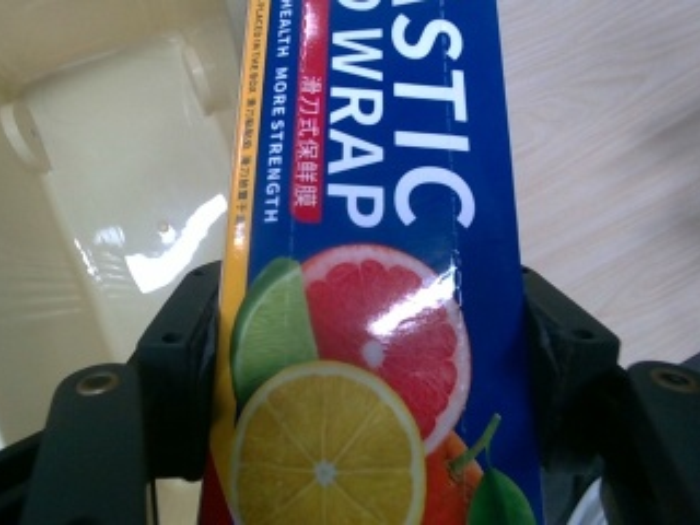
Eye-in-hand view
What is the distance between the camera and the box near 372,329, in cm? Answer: 8.3
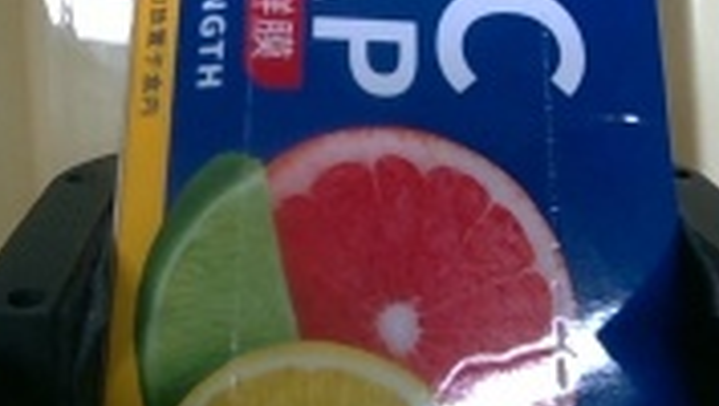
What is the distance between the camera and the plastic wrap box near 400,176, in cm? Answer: 8.6
